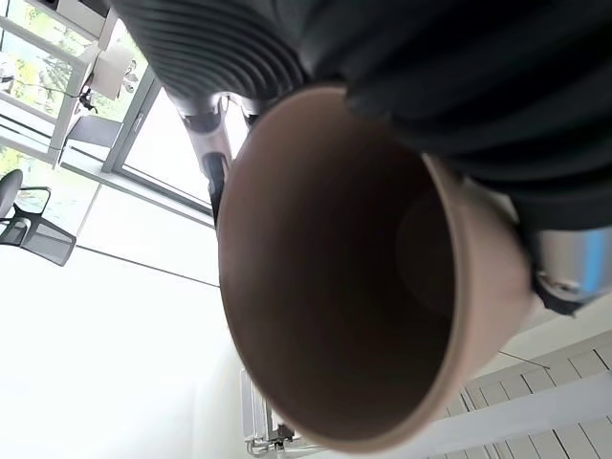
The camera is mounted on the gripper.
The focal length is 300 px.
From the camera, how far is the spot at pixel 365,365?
I'd estimate 119 mm.
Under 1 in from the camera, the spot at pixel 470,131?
No.
